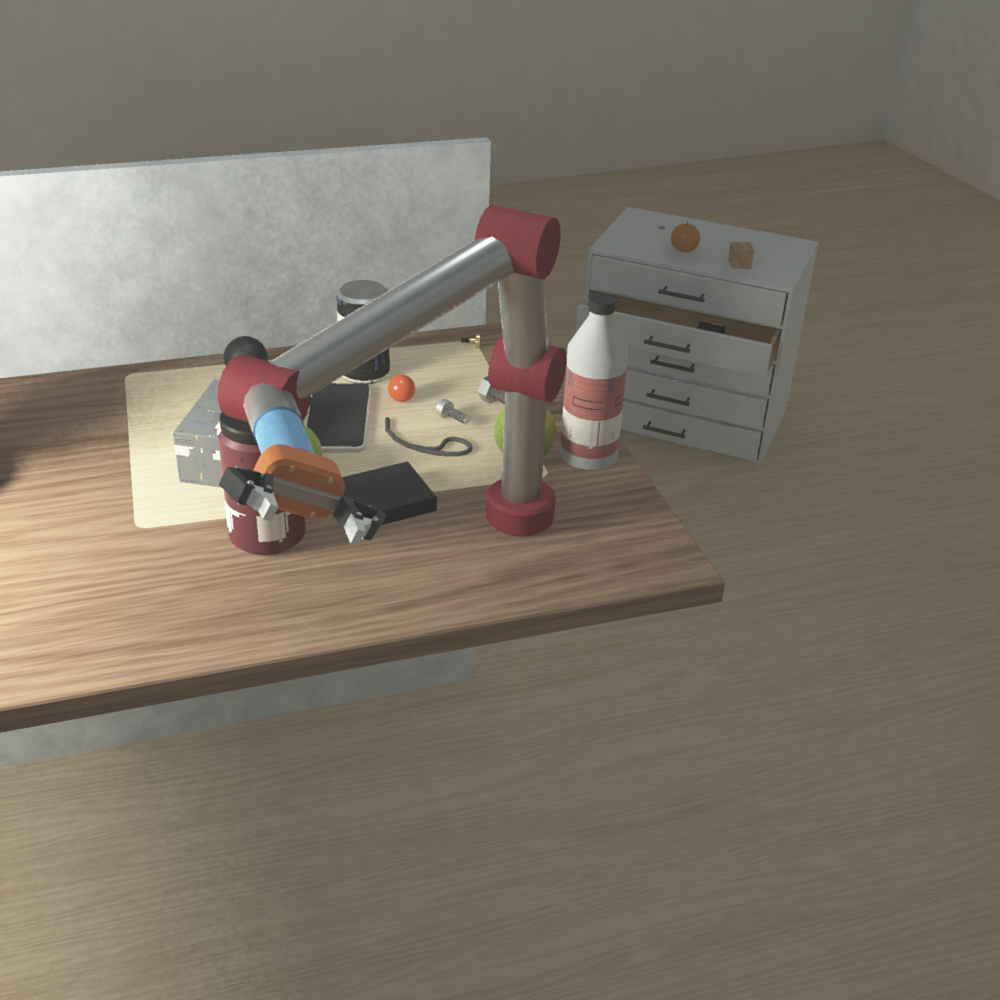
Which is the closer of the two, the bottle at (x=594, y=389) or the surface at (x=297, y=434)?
The surface at (x=297, y=434).

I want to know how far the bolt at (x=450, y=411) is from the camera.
1.57 metres.

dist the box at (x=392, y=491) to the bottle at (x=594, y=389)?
0.26 metres.

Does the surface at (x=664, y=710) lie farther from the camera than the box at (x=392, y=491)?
Yes.

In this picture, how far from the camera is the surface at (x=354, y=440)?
1.52 metres.

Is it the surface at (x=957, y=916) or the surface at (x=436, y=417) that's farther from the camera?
The surface at (x=957, y=916).

